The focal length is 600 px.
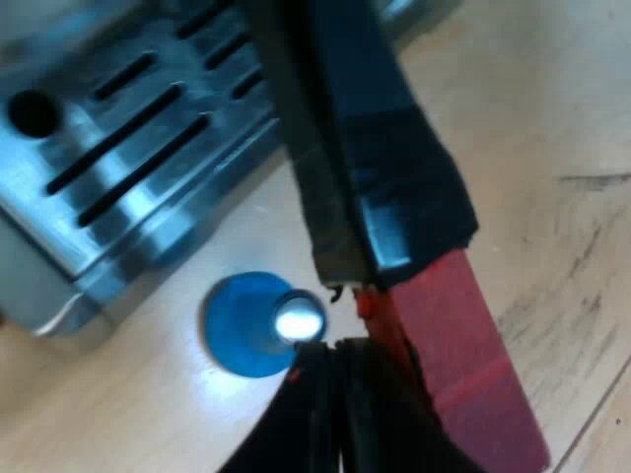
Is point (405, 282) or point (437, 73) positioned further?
point (437, 73)

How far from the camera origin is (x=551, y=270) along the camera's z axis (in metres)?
0.374

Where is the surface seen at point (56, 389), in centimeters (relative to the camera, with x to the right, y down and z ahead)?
(-11.3, 5.9, 25.6)

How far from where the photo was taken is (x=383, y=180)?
101mm

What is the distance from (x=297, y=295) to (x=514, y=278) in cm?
18.0

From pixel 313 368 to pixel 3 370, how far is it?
20.0 cm

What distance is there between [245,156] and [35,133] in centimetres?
7.8

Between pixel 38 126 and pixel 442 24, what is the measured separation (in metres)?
0.251

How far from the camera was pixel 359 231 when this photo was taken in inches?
3.94

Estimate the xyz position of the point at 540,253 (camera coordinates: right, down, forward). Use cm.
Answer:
(13.5, 0.1, 37.2)

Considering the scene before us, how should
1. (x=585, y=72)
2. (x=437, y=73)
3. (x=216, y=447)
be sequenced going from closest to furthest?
(x=216, y=447) < (x=437, y=73) < (x=585, y=72)

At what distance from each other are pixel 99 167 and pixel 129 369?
0.317 feet

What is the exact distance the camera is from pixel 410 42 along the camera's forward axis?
14.06 inches

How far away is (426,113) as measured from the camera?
0.355 metres

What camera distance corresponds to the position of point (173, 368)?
276 mm

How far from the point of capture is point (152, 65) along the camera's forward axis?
9.20 inches

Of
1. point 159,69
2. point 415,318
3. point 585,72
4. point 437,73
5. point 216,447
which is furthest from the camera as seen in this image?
point 585,72

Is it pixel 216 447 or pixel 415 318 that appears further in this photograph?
pixel 216 447

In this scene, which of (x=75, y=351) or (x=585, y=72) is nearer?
(x=75, y=351)

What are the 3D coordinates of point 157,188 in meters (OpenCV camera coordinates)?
(-0.063, -0.024, 0.228)

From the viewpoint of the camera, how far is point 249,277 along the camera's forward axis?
285mm

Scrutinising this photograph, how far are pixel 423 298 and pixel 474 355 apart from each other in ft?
0.042

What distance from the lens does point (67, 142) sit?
0.217 metres
